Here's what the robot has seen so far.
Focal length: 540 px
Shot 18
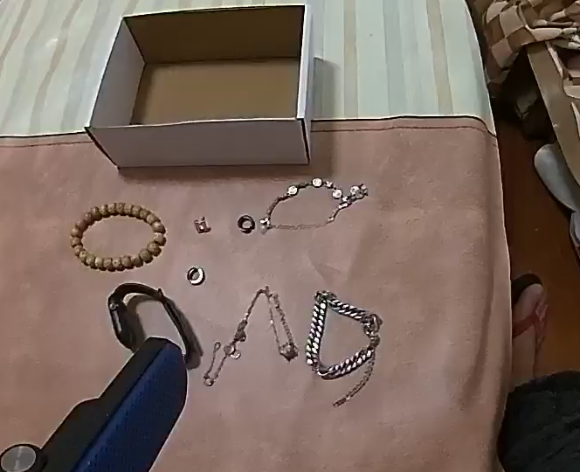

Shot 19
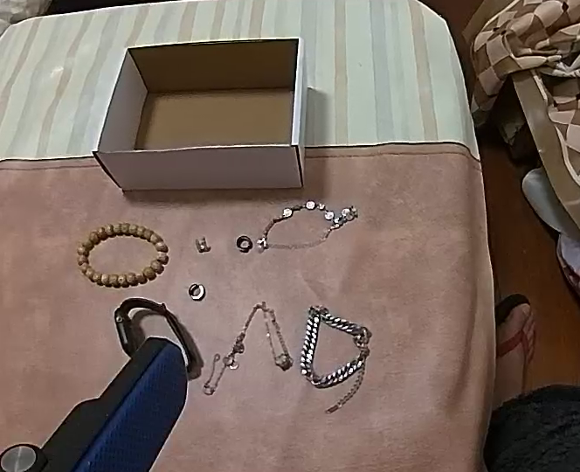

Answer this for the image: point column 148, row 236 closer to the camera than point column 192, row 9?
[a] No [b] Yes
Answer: [b] Yes
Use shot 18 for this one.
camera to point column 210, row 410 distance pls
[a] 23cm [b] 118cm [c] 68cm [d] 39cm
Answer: [d] 39cm
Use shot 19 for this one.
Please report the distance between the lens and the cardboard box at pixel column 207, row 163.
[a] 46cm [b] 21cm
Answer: [a] 46cm
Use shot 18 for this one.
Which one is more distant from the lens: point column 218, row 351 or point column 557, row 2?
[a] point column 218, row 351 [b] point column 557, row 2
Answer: [b] point column 557, row 2
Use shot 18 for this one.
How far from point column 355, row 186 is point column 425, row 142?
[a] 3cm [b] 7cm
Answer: [b] 7cm
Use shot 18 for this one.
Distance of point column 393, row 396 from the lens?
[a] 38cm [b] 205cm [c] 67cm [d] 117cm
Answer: [a] 38cm
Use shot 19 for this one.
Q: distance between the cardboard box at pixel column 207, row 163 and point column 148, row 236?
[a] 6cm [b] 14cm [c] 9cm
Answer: [c] 9cm
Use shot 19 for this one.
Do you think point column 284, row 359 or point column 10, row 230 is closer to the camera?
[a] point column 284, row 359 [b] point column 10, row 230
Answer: [a] point column 284, row 359
